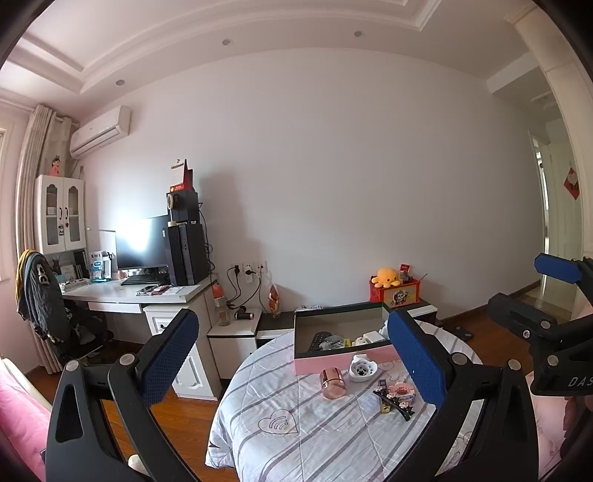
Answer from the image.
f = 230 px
**Question:** I'm trying to figure out how much farther back the jar seen at column 333, row 383 is than the quilt-covered round worktop seen at column 282, row 438. Any idea?
1) 0.27 metres 2) 0.13 metres 3) 0.18 metres 4) 0.09 metres
**Answer:** 4

**Question:** If I'm looking through this camera, how far away is the surface at column 374, row 94?
1) 1.49 metres 2) 0.73 metres 3) 0.35 metres 4) 0.17 metres
**Answer:** 1

**Question:** what depth is the surface at column 323, row 203 at
1) 3.40 metres 2) 0.71 metres 3) 1.55 metres
**Answer:** 3

